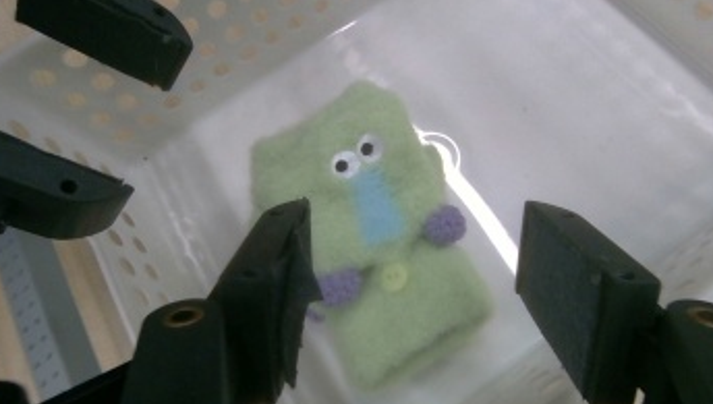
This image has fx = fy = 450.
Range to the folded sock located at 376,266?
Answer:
Roughly 16.8cm.
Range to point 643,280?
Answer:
Roughly 6.7cm.
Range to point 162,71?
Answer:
Roughly 12.5cm.
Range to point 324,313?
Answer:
Roughly 17.2cm.
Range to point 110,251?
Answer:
Roughly 18.6cm.
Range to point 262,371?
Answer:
Roughly 7.2cm.
